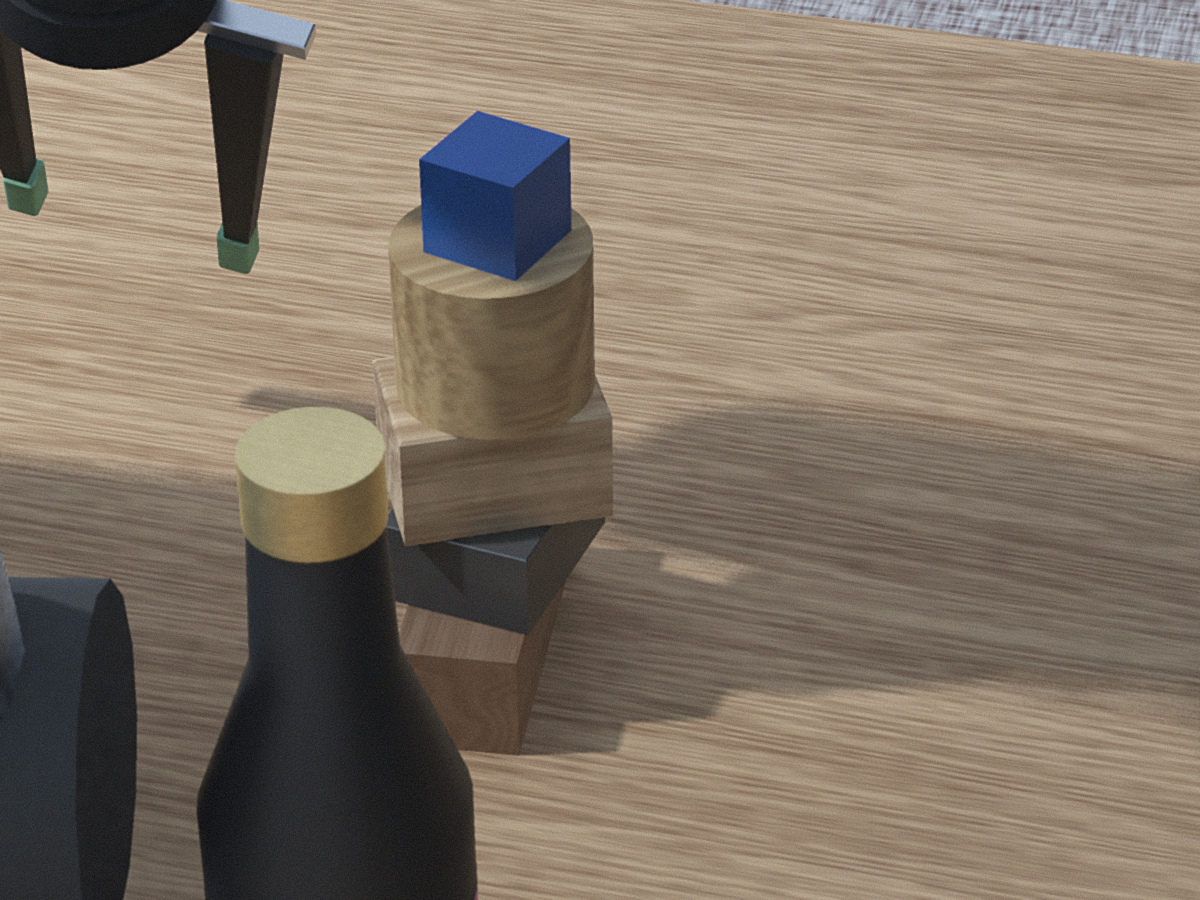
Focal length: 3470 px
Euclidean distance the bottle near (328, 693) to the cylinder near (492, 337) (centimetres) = 21.6
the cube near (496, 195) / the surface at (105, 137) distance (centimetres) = 38.4
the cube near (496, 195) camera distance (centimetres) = 89.9
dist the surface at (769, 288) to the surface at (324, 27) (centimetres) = 24.4
